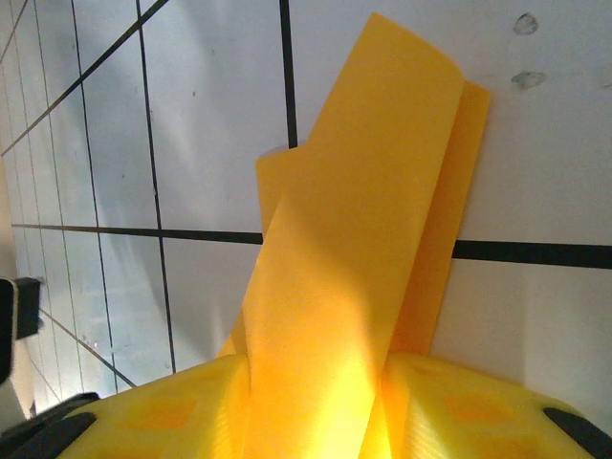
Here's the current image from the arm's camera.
**Question:** How far does the folded strip seen at column 356, row 229 sit from the gripper fingertips?
**Answer:** Approx. 3.7 cm

